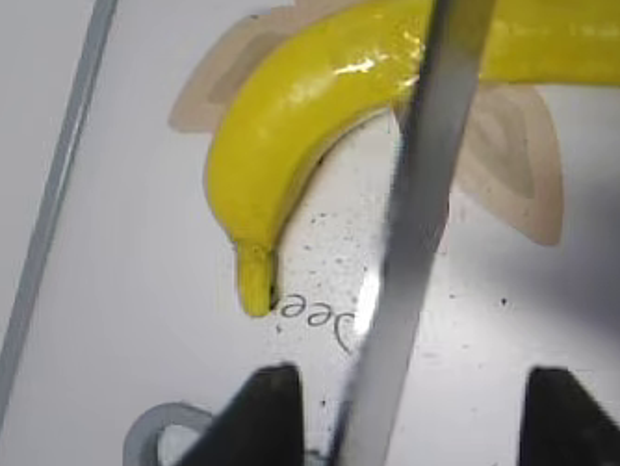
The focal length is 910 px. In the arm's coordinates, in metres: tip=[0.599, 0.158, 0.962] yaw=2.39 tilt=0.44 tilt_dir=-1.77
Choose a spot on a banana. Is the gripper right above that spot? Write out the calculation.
Banana: at (613, 38)
Spot straight below the gripper: (533, 290)
Error right in the image ≈ 0.025 m
Error up in the image ≈ 0.077 m
Image right, in the arm's axes = (cos(yaw), sin(yaw)) = (cos(2.39), sin(2.39)) = (-0.731, 0.683)
Image up, in the arm's axes = (-sin(yaw), cos(yaw)) = (-0.683, -0.731)
Move = error right · image right + error up · image up = 0.025 · (-0.731, 0.683) + 0.077 · (-0.683, -0.731) = (-0.071, -0.039) m
New position = tip + move = (0.599, 0.158) + (-0.071, -0.039) = (0.528, 0.119) m
Distance to move = √((-0.071)² + (-0.039)²) = 0.081 m
Lined up (within 0.02 m)? 0.081 ≥ 0.02, so no
